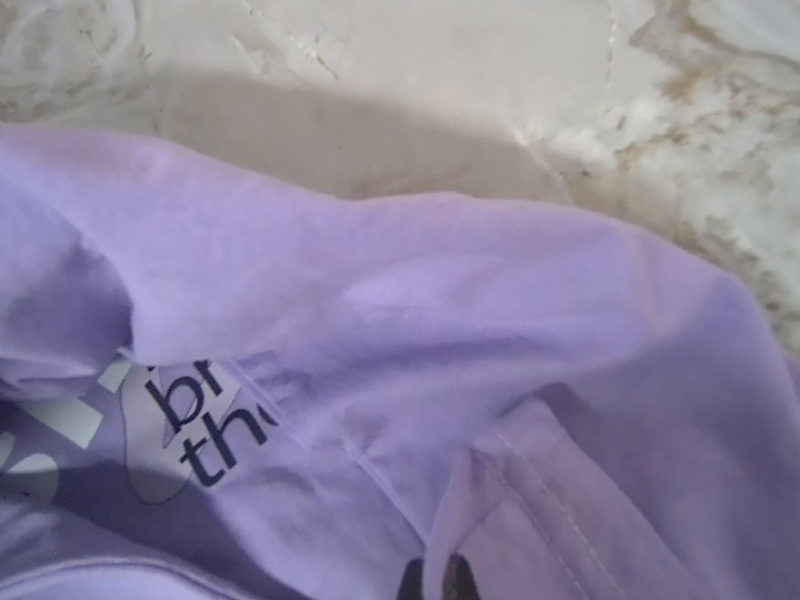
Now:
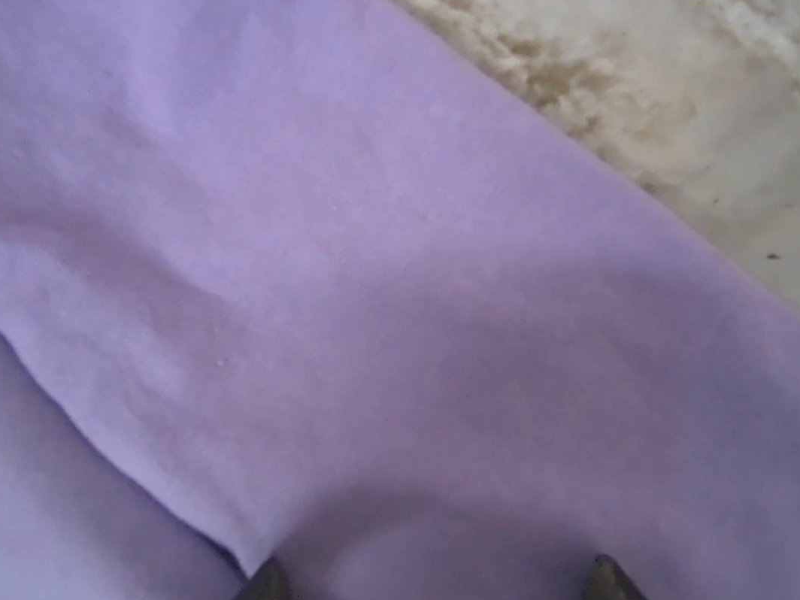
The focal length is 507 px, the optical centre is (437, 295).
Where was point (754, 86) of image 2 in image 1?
out of view
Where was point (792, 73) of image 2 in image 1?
out of view
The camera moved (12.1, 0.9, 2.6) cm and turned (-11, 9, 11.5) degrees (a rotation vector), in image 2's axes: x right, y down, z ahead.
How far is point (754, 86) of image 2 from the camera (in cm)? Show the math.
Match in image 1: out of view, so can't triangulate
Depth by eye: about 10.2 cm
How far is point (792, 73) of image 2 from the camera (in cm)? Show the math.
Match in image 1: out of view, so can't triangulate
Depth by eye: about 10.2 cm
